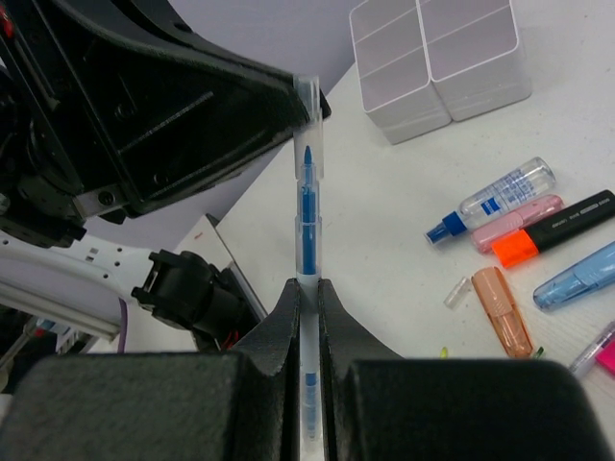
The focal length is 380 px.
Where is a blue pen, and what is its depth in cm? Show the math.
Pixel: (592, 273)
Opposite edges: (572, 267), (587, 294)
Apparent span = √((587 − 572)² + (294 − 267)²) = 31 px
Real span ≈ 2.3 cm
Distance = focal length × real span ÷ apparent span = 380 × 2.3 ÷ 31 = 28.2 cm
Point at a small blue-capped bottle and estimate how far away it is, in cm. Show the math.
Pixel: (532, 180)
Opposite edges: (481, 190), (496, 217)
Apparent span = √((496 − 481)² + (217 − 190)²) = 31 px
Real span ≈ 3.0 cm
Distance = focal length × real span ÷ apparent span = 380 × 3.0 ÷ 31 = 36.8 cm
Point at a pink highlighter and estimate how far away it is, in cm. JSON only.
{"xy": [543, 206], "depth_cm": 34.6}
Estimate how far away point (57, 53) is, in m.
0.140
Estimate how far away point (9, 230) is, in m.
0.254
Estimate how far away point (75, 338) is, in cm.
101.2
